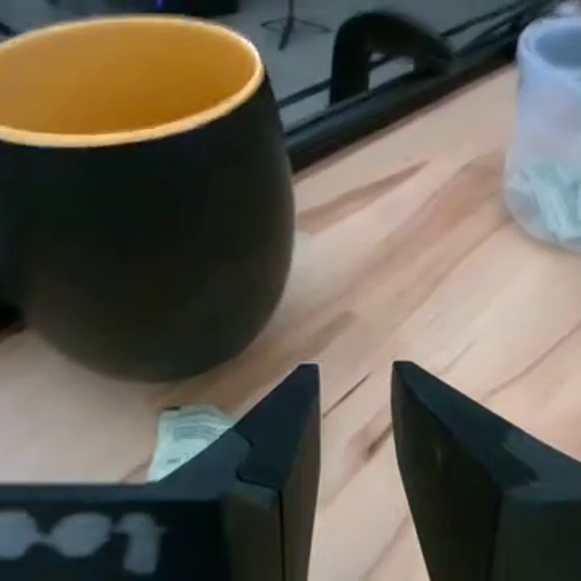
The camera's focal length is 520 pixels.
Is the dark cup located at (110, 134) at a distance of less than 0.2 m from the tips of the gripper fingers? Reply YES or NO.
YES

